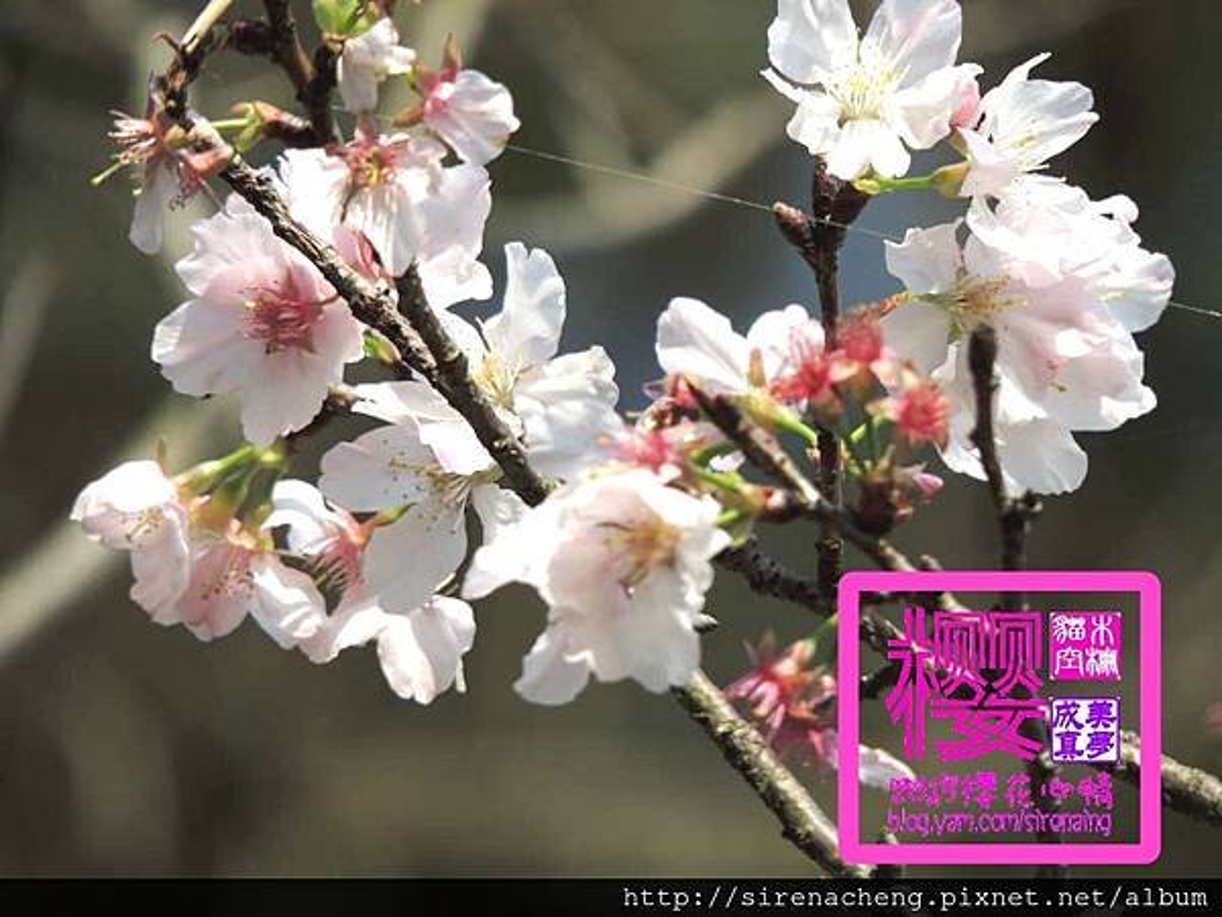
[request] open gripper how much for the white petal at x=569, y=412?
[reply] 16 mm
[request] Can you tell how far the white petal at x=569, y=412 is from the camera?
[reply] 322 mm
